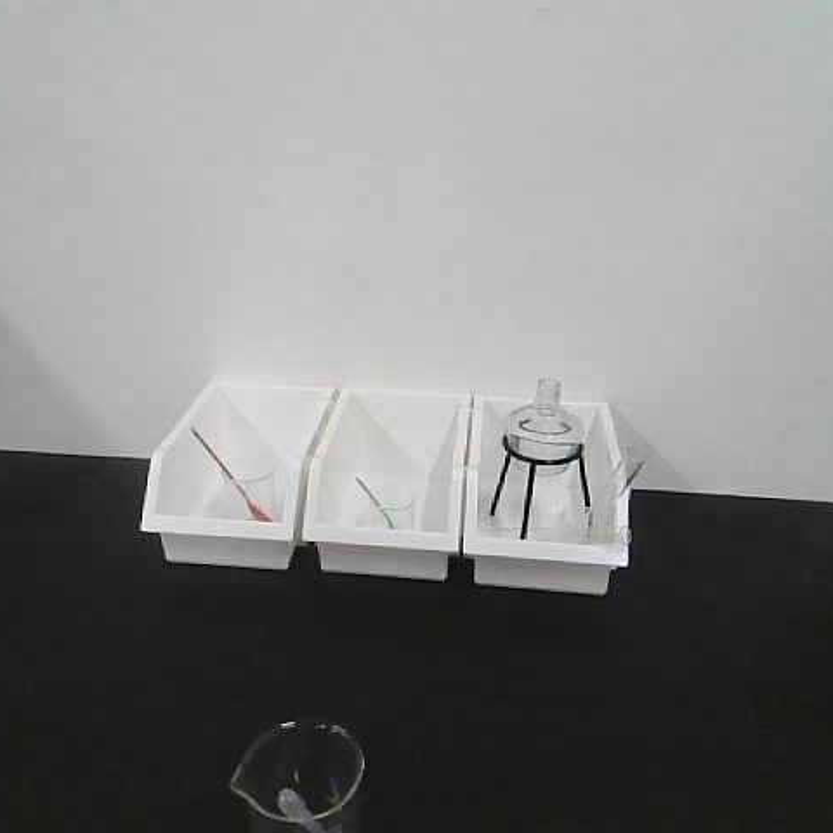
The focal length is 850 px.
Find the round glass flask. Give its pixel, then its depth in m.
(544, 441), 0.881 m
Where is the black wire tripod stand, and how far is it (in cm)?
(578, 450), 97.6 cm
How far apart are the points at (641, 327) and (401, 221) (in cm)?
28.9
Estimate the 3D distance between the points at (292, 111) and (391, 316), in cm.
24.3
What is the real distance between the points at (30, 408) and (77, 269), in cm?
20.7
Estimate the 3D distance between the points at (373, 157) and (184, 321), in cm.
29.6
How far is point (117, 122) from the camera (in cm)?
93.1
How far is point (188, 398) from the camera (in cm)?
104.9
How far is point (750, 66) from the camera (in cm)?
82.8
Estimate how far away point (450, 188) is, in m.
0.910
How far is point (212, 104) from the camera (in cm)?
90.4
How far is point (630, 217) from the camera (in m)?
0.900
